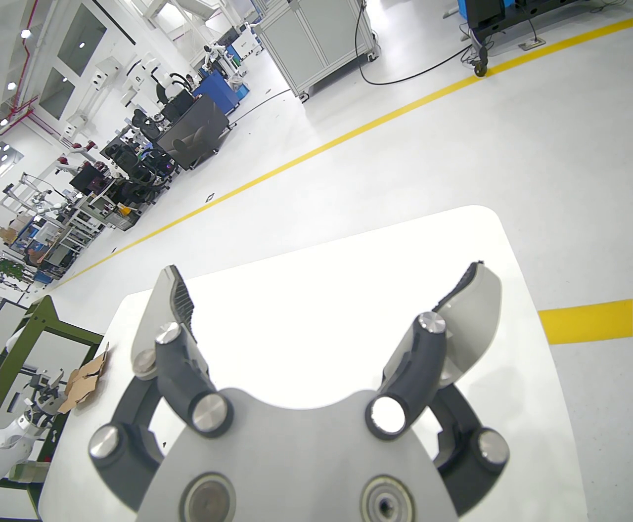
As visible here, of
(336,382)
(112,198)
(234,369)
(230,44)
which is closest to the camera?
(336,382)

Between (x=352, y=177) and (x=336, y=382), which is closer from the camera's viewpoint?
(x=336, y=382)

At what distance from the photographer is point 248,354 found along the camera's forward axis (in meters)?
0.361

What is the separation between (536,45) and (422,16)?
1772mm

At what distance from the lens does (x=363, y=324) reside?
28.8 centimetres

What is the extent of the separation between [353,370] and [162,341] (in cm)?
24.2

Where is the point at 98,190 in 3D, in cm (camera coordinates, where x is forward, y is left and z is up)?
(252.2, 244.2, 62.1)

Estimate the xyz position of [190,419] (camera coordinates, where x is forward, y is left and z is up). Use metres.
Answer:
(0.055, 0.030, -0.043)

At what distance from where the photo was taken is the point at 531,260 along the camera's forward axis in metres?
0.738

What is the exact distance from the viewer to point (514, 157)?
3.168 ft

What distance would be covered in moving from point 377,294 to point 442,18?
10.298ft

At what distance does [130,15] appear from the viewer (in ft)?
10.288

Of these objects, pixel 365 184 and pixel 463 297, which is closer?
pixel 463 297

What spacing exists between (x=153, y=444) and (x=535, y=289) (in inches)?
38.50

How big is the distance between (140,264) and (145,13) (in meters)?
4.031

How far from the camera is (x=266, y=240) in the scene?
158.7cm

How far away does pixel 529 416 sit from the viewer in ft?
0.544

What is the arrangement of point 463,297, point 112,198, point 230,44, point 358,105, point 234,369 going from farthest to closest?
point 230,44 → point 112,198 → point 358,105 → point 234,369 → point 463,297

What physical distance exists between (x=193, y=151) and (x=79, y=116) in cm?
328.0

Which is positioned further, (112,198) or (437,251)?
(112,198)

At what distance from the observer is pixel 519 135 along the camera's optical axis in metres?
1.005

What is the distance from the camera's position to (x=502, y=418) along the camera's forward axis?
0.175 meters

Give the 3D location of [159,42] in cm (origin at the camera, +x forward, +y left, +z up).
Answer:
(348.5, 246.5, 324.5)
